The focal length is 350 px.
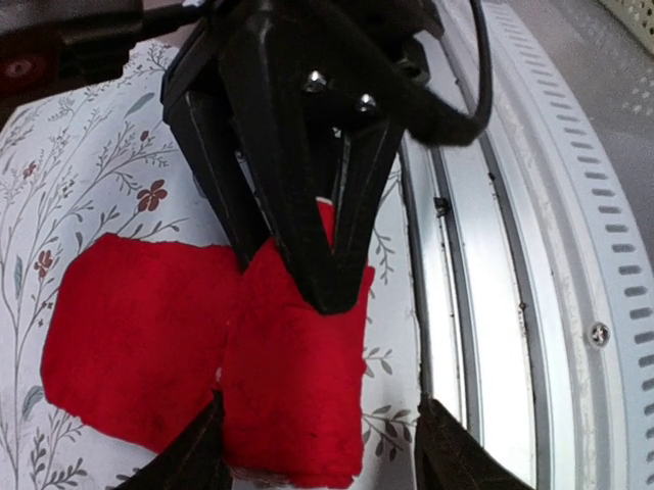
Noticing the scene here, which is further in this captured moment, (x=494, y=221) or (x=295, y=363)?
(x=494, y=221)

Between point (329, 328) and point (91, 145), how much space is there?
0.192 meters

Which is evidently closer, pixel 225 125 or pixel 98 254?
pixel 225 125

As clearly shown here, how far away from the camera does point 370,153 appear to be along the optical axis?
0.343ft

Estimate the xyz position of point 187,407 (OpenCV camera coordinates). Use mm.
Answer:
(-46, 56, 101)

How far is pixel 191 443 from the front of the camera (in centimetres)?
6.6

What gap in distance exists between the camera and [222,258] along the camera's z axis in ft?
0.421

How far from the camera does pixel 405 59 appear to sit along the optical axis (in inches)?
3.89

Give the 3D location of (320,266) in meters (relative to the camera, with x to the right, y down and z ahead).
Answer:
(-0.001, 0.007, 0.089)

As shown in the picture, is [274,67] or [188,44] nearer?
[274,67]

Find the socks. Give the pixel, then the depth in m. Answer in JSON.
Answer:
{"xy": [123, 337], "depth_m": 0.113}

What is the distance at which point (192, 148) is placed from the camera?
10.6 centimetres

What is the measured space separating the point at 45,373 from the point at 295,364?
0.117 metres

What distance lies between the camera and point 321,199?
0.100m

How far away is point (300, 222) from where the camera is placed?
8.5 cm

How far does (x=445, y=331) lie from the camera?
12.1 cm

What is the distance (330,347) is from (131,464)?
0.099m

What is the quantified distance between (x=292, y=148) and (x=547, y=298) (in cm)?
11.7
